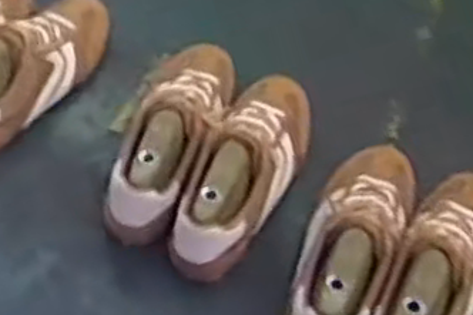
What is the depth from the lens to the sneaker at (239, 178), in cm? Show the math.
Opposite edges: (298, 82), (175, 268)
Real size across the line of sight ≈ 21.1 cm
Apparent size = √((298 - 175)² + (268 - 82)²) = 223 px
Focal length ≈ 930 px
Distance = focal length × real size / apparent size = 930 × 21.1 / 223 = 88.0 cm
